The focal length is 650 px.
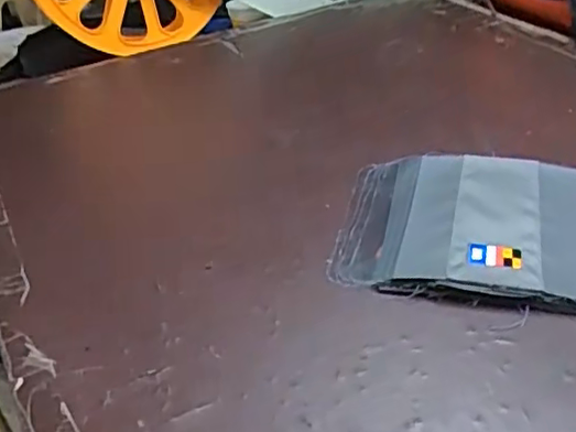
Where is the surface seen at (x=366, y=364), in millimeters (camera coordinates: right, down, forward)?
(63, 119, 515)

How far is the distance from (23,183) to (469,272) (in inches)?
38.79

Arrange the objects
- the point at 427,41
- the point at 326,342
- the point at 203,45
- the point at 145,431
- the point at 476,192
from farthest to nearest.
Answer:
1. the point at 203,45
2. the point at 427,41
3. the point at 476,192
4. the point at 326,342
5. the point at 145,431

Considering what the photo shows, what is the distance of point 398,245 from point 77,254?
898 millimetres

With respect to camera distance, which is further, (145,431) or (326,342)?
(326,342)

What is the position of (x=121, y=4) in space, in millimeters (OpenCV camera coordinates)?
(-292, -372, 1154)

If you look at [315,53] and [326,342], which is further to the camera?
[315,53]

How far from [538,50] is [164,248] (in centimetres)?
82.0

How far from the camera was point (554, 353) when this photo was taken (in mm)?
503

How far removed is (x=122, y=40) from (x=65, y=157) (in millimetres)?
246

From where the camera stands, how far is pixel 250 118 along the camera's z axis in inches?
48.60

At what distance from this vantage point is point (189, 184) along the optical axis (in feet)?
4.301

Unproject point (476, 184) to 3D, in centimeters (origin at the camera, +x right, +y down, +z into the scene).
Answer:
(20.2, -3.4, 68.6)

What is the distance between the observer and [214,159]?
4.212 ft

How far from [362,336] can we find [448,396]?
8.7cm

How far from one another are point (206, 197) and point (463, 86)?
1.964ft

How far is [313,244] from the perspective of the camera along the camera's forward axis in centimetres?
66.2

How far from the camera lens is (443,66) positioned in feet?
3.268

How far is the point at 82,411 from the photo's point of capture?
1.642 feet

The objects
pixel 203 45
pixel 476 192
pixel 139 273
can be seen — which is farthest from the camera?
pixel 139 273

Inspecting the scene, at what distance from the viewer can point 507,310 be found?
21.58 inches

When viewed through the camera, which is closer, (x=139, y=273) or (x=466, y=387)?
(x=466, y=387)

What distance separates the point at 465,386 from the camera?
487 millimetres
